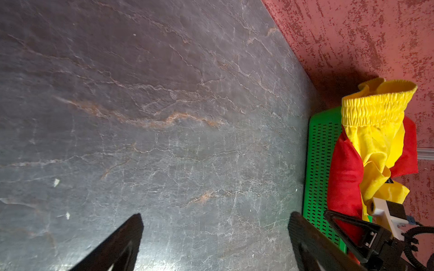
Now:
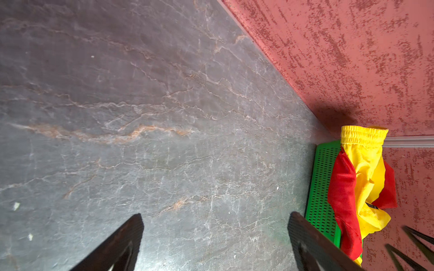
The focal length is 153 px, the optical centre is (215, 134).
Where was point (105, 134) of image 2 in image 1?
[142, 116]
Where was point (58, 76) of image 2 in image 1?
[102, 51]
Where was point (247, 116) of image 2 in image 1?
[273, 112]
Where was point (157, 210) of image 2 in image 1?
[185, 200]
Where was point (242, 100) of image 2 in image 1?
[270, 96]
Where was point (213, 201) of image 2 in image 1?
[236, 197]
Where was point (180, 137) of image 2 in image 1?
[211, 127]
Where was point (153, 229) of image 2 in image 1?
[180, 220]
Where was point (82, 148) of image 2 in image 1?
[119, 129]
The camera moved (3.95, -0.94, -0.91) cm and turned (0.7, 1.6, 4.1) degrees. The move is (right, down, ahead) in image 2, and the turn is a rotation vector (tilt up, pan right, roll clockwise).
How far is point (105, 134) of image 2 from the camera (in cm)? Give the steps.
Match in image 1: (142, 116)
Lens distortion: small
With the camera's turn undone = (142, 116) rotated by (-0.7, -1.6, -4.1) degrees = (136, 123)
Parallax in x = 136 - 105 = 31 px
Pixels from centre = 136 - 215 = -79 px
Depth = (focal length · move right - pixels from centre · move ahead) / parallax = (153 · 3.95 - (-79) · (-0.91)) / 31 = (604.35 - 71.89) / 31 = 532.46 / 31 = 17.2 cm
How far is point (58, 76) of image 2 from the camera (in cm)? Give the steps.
Match in image 1: (102, 51)
Lens distortion: small, but non-square pixels can throw off triangulation
Depth ≈ 15.2 cm
